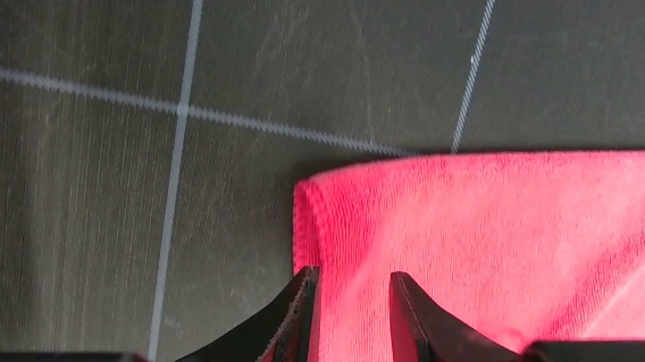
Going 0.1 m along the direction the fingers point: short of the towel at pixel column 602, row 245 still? no
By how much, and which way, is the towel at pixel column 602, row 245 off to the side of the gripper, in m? 0.119 m right
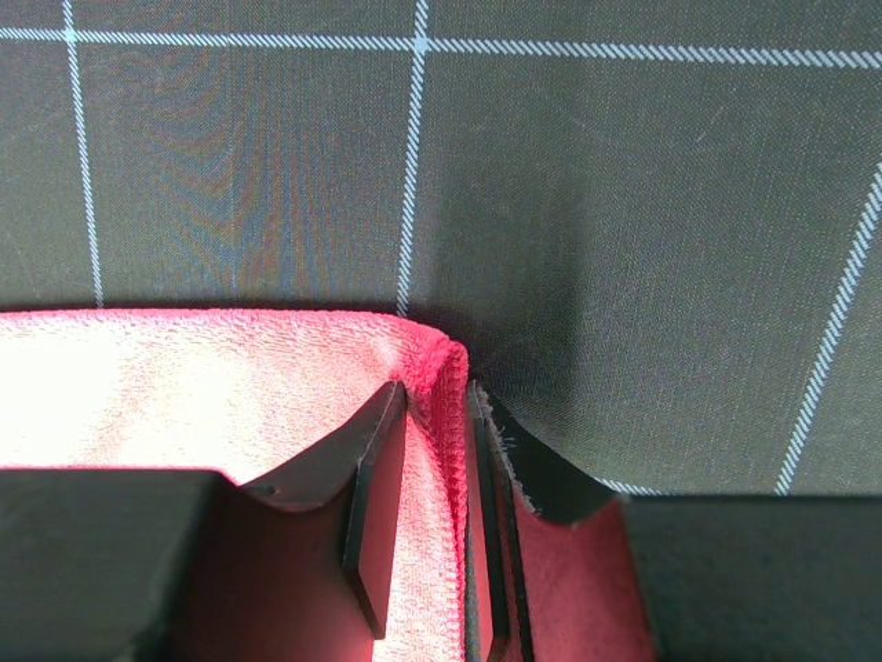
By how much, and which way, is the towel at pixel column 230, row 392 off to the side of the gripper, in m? 0.064 m left
